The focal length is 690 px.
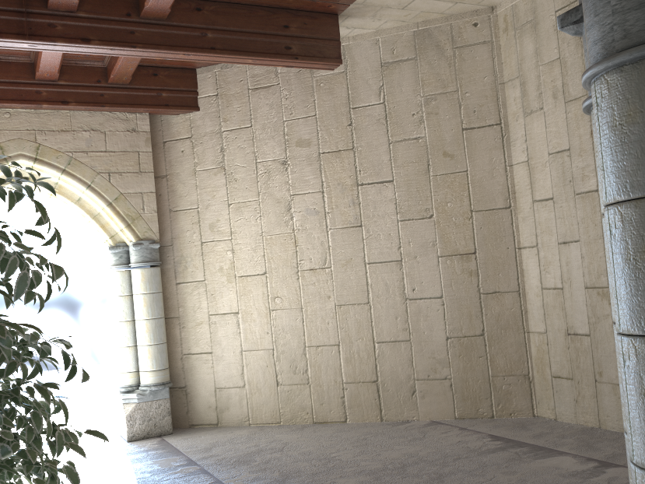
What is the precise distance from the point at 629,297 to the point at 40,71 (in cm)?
558

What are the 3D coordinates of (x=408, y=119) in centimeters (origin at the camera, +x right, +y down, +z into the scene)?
(73, -103, 584)

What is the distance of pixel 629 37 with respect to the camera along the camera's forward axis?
3.77 feet

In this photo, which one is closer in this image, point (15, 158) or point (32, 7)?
point (32, 7)

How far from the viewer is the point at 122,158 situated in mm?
6299

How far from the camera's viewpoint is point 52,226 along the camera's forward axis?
7753mm

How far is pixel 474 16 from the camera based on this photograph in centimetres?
569

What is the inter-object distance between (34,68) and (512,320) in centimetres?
445

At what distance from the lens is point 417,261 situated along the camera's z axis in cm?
577

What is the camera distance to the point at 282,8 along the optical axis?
17.4ft

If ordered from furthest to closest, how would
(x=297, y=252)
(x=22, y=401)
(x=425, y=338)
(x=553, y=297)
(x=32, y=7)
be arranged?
1. (x=297, y=252)
2. (x=425, y=338)
3. (x=553, y=297)
4. (x=32, y=7)
5. (x=22, y=401)

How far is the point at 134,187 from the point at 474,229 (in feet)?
10.0

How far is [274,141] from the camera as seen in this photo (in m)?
6.25

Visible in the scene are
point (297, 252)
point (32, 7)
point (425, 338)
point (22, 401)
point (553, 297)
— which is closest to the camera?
point (22, 401)

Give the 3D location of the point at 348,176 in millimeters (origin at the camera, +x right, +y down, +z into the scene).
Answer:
(231, -570, 6004)

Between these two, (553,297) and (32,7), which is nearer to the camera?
(32,7)

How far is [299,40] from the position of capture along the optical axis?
5350mm

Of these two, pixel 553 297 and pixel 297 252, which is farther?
pixel 297 252

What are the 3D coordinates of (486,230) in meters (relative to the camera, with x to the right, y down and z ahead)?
(1.34, -0.09, 5.59)

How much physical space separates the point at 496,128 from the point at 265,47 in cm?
195

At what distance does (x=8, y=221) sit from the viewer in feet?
24.8

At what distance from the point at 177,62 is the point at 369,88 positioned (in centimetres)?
177

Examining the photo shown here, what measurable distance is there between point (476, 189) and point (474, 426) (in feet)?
6.24
